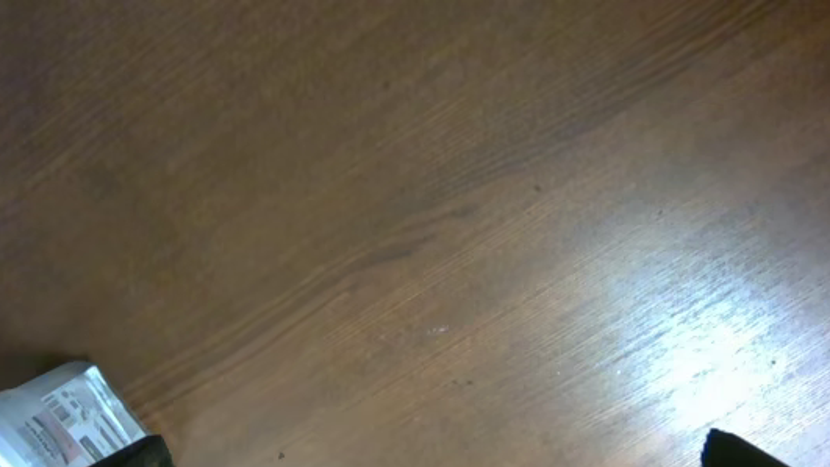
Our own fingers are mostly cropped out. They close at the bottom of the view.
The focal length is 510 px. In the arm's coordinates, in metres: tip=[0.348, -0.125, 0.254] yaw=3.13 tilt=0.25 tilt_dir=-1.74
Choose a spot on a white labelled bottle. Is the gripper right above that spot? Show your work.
White labelled bottle: at (17, 445)
Where the gripper would land: (406, 262)
Error right in the picture ≈ -0.210 m
Error up in the picture ≈ -0.085 m
Picture right, in the arm's axes = (cos(yaw), sin(yaw)) = (cos(3.13), sin(3.13)) = (-1.000, 0.012)
Picture up, in the arm's axes = (-sin(yaw), cos(yaw)) = (-0.012, -1.000)
Move = error right × picture right + error up × picture up = -0.210 × (-1.000, 0.012) + (-0.085) × (-0.012, -1.000) = (0.211, 0.082) m
New position = tip + move = (0.348, -0.125) + (0.211, 0.082) = (0.559, -0.043) m
Length of the move = √(0.211² + 0.082²) = 0.226 m
Lined up (within 0.02 m)? 0.226 ≥ 0.02, so no
